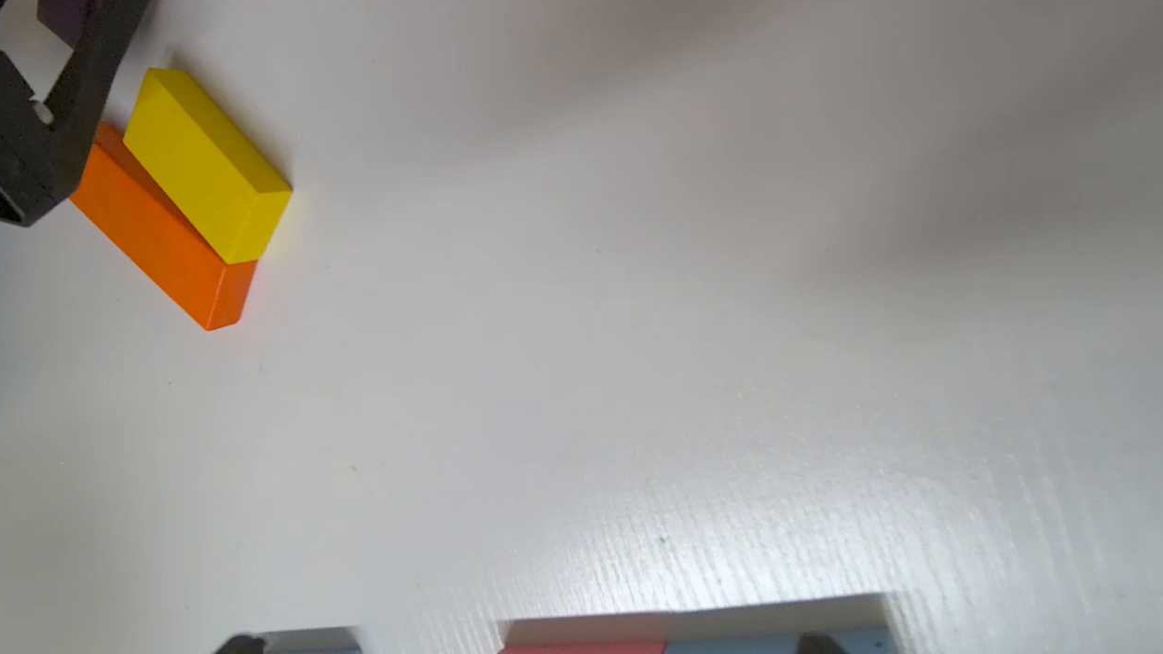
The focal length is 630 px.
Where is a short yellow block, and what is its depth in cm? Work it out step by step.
Pixel: (223, 183)
Edge pixels: (140, 92), (269, 237)
Span in the image = sqrt((269 - 140)^2 + (237 - 92)^2) = 194 px
Actual span ≈ 6.4 cm
Depth = focal length * actual span / span in the image = 630 * 6.4 / 194 = 20.8 cm
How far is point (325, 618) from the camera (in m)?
0.243
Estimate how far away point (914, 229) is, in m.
0.137
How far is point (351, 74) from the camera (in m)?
0.188
